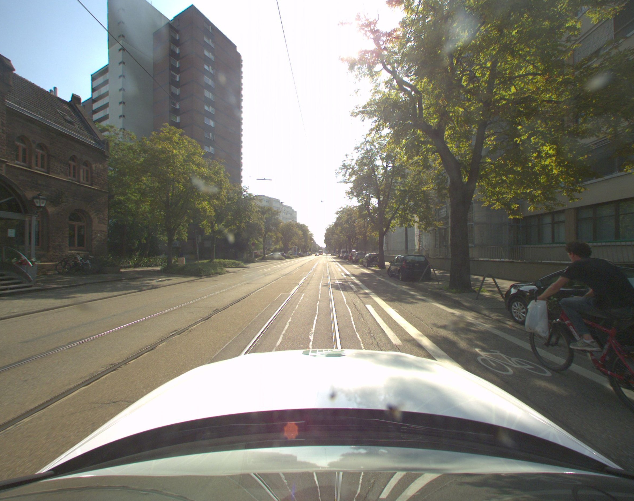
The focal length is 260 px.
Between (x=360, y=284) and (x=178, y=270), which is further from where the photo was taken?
(x=178, y=270)

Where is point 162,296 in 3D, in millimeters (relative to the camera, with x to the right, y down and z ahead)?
(-5702, 1686, 9692)

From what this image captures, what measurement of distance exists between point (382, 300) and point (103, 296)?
10.3 m

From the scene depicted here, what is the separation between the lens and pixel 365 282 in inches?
540

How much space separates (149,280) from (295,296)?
10.7 metres

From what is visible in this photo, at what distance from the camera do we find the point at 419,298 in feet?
29.5

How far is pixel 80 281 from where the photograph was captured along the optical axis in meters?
12.5

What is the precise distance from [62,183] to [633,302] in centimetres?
2174

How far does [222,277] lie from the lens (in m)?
18.6

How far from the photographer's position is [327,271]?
21.8 metres

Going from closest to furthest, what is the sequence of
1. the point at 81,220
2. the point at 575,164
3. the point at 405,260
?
the point at 575,164 → the point at 405,260 → the point at 81,220

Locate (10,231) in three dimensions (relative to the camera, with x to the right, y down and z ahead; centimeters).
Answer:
(-1217, -74, 1049)

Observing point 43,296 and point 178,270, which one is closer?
point 43,296

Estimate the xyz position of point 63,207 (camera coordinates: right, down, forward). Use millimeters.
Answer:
(-14366, -2392, 14894)

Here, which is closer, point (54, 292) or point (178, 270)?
point (54, 292)

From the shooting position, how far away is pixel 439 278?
47.3ft

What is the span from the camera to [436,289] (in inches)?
402

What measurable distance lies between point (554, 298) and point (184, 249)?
184 feet

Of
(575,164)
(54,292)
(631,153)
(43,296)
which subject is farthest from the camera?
(54,292)

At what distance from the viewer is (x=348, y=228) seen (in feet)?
145

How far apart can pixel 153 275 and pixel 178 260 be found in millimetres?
12703

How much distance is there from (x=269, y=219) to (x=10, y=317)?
1722 inches

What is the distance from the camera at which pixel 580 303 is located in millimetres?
2885
